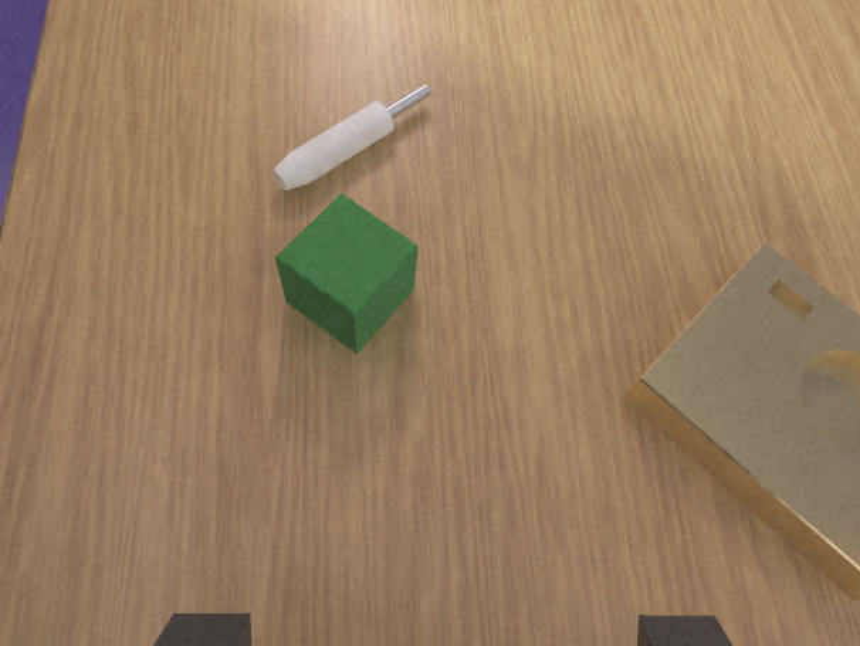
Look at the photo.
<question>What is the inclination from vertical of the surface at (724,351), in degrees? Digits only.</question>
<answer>90</answer>
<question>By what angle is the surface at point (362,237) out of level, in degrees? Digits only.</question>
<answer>0</answer>
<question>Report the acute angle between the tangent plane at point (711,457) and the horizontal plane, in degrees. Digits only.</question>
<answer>90</answer>
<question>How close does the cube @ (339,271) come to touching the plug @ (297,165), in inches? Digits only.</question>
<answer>0.8</answer>
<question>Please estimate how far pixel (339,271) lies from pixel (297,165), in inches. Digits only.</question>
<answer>1.9</answer>
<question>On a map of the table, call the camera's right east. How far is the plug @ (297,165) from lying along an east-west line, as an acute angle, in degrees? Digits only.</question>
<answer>41</answer>
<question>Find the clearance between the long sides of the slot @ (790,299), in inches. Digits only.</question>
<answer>0.2</answer>
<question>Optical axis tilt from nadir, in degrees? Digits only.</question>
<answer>25</answer>
